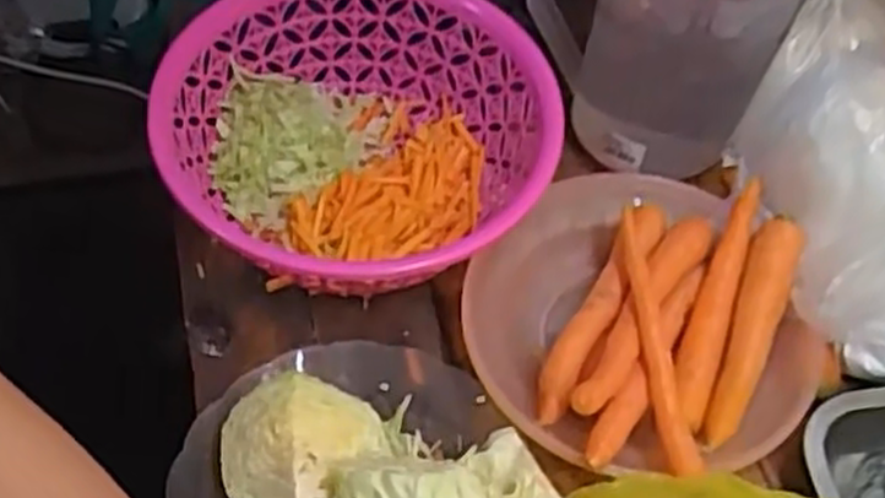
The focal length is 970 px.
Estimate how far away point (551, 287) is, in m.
0.588
